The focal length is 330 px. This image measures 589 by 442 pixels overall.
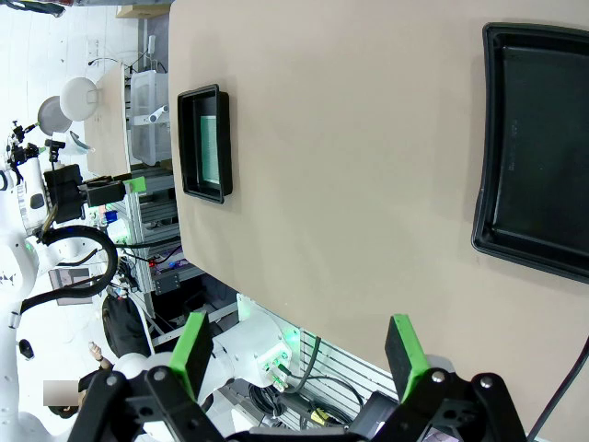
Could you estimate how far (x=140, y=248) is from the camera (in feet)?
5.149

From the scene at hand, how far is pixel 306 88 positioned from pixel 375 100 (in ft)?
0.330

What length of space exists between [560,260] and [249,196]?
1.389 feet

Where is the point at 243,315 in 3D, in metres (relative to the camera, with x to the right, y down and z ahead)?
(-0.138, 0.230, 0.860)

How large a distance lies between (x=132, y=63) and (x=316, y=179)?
10.529 ft

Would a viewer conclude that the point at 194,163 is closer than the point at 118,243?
Yes

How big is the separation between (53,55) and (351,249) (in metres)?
3.242

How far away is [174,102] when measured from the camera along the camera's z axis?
2.030ft

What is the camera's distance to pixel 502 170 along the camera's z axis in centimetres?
24.0

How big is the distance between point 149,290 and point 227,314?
2.133 ft

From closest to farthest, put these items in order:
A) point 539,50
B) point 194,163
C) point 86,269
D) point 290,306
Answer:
point 539,50 → point 290,306 → point 194,163 → point 86,269

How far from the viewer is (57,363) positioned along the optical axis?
2270 mm

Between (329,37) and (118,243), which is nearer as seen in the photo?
(329,37)

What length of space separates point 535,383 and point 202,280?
8.695 feet

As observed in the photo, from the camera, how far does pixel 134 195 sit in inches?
59.27

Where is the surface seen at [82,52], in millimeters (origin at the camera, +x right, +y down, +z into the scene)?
(-1973, -1644, 2284)

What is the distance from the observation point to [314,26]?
1.120 feet

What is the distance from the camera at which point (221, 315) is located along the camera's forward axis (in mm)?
2076

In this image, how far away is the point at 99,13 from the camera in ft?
7.429

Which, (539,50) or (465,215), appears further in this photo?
(465,215)

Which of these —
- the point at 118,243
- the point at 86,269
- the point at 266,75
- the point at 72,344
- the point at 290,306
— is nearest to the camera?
the point at 266,75

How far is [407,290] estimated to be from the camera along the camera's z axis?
345mm

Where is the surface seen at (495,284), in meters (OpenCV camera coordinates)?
(0.190, 0.052, 0.269)
